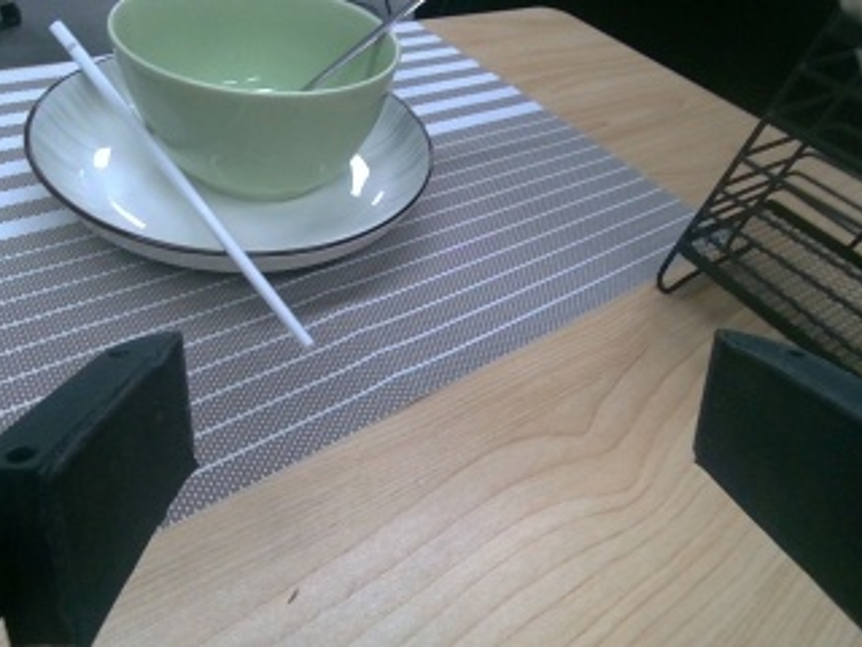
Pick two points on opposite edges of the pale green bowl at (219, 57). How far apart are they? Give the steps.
Real size ≈ 10.0 cm
Edges: (133, 99), (383, 99)
Size in the image = 383 - 133 = 250 px
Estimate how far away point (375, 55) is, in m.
0.27
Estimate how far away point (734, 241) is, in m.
0.33
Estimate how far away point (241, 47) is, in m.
0.29
